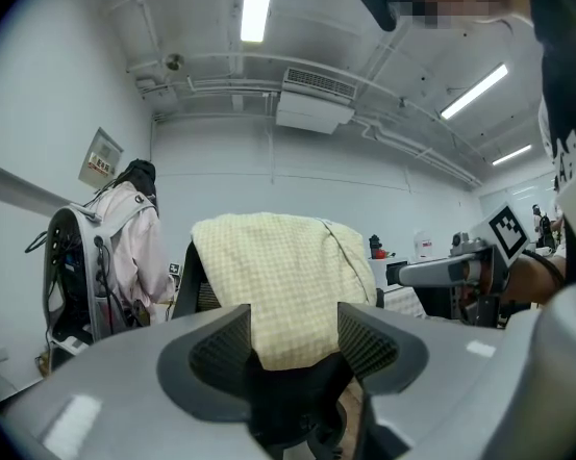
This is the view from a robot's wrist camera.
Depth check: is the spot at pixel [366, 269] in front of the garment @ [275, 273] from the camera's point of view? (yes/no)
No.

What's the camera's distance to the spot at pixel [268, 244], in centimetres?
17 centimetres.

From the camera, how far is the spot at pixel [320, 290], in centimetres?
15 centimetres.

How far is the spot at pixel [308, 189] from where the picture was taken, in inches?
84 inches.

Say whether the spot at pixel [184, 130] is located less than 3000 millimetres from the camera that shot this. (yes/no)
Yes.

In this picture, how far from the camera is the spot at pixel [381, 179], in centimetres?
242 centimetres.

